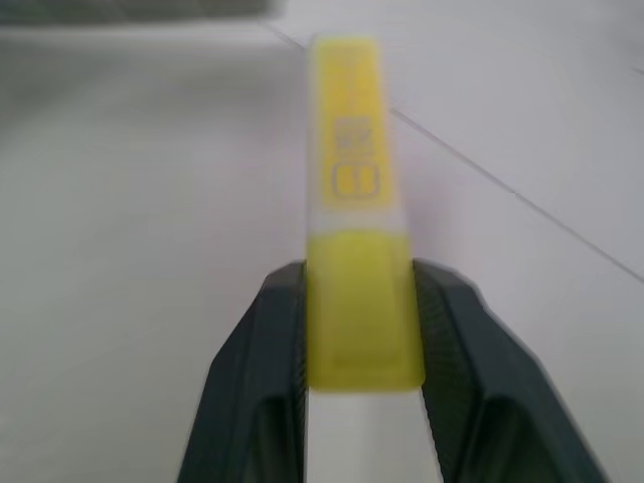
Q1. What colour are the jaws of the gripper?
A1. The gripper's jaws are dark grey.

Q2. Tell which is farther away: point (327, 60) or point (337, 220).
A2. point (327, 60)

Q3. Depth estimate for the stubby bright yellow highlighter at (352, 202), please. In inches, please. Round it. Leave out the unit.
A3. 4

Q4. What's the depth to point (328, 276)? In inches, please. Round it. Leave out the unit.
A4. 3

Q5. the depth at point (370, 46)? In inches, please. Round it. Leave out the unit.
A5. 5

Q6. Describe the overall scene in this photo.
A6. A two-fingered gripper holds a blurry, yellow, highlighter-like object upright between its jaws. Behind it is a plain pale surface crossed by a thin diagonal line, with a blurred darker shape at the top left.

